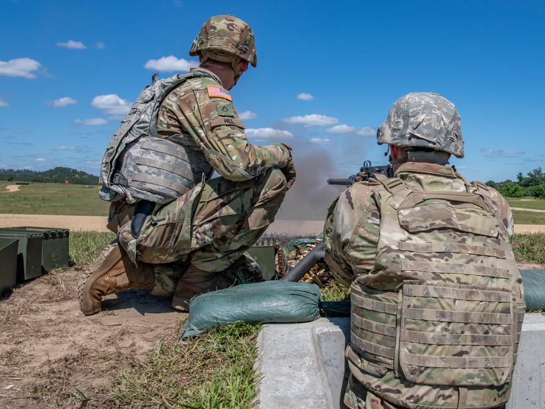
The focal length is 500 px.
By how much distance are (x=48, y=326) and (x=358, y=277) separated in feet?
7.54

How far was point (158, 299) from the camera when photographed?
4044 millimetres

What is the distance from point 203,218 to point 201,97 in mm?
809

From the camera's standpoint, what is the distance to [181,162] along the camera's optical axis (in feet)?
11.4

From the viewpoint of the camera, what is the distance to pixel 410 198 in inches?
82.6

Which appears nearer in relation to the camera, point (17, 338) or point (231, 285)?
point (17, 338)

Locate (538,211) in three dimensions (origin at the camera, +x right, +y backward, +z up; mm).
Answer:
(11167, -20753, -287)

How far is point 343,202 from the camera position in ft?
7.35

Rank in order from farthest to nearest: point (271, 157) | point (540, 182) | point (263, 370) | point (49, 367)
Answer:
point (540, 182) → point (271, 157) → point (49, 367) → point (263, 370)

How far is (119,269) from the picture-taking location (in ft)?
11.9

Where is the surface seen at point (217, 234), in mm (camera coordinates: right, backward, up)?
(-379, -3473, -206)

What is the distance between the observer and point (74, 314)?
366 cm

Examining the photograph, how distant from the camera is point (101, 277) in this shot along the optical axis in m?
3.55

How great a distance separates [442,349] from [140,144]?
2.35m

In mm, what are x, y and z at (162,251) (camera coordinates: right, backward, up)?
(-749, -3449, -322)

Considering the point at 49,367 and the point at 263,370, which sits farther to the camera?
the point at 49,367

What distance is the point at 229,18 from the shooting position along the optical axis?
11.9ft

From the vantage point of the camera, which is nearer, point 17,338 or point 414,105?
point 414,105

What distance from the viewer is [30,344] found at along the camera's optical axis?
123 inches

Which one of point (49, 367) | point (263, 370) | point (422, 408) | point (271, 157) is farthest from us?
point (271, 157)

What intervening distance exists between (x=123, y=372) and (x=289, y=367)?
37.4 inches

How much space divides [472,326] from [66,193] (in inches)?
1364

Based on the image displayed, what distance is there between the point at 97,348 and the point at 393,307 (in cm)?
190
